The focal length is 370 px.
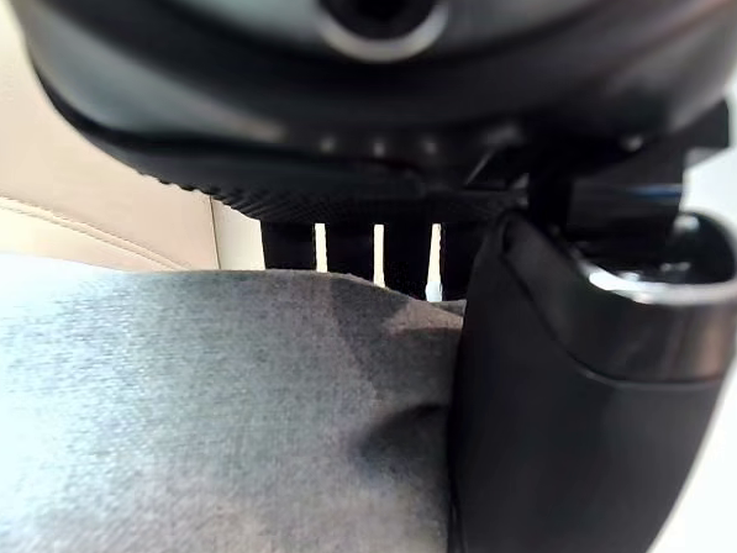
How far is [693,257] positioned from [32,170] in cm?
39.3

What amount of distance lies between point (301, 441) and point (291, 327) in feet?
0.07

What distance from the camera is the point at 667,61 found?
4.2cm

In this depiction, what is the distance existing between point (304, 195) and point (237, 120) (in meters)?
0.02

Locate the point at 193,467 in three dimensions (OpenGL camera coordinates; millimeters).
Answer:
(-29, -32, -61)

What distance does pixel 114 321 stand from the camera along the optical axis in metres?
0.07

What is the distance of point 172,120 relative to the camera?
52mm

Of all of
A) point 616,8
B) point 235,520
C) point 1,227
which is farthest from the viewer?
point 1,227

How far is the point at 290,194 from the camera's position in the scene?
0.230 ft

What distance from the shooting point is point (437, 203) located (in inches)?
2.97

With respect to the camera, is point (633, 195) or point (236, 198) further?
point (236, 198)

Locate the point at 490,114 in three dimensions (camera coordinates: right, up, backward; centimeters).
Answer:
(1.6, 2.1, -4.8)

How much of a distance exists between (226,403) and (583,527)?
6.0 centimetres

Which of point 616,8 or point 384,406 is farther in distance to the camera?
point 384,406

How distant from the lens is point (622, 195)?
0.163ft

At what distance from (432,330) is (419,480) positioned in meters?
0.03

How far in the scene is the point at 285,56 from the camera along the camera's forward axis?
0.04 m

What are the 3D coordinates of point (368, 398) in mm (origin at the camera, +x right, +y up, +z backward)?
(0, -23, -67)

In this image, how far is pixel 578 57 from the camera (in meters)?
0.04

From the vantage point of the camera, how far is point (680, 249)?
0.05m

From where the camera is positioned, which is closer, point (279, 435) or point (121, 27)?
point (121, 27)

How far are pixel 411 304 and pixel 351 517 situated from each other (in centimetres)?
4.1

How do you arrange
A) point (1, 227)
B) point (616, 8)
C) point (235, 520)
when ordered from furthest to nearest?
point (1, 227) → point (235, 520) → point (616, 8)
